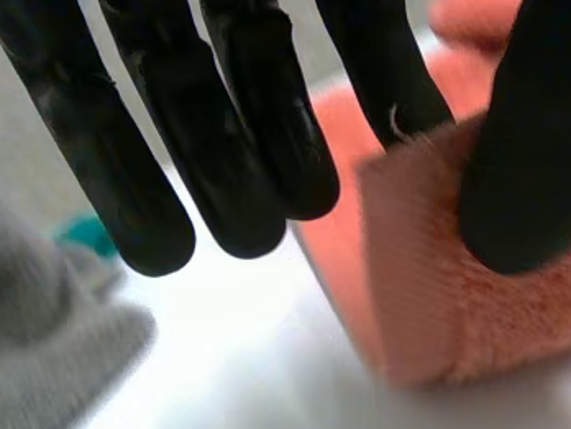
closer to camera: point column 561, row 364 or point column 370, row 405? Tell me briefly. The closer one is point column 561, row 364.
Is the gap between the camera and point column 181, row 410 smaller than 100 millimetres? Nope
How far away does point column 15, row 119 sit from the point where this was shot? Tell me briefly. Close to 644 millimetres.
